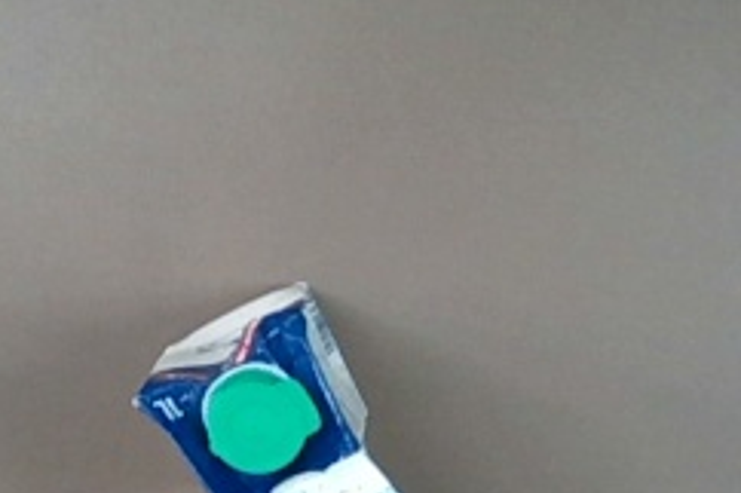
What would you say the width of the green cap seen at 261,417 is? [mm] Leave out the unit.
35
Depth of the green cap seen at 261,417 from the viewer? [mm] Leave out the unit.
374
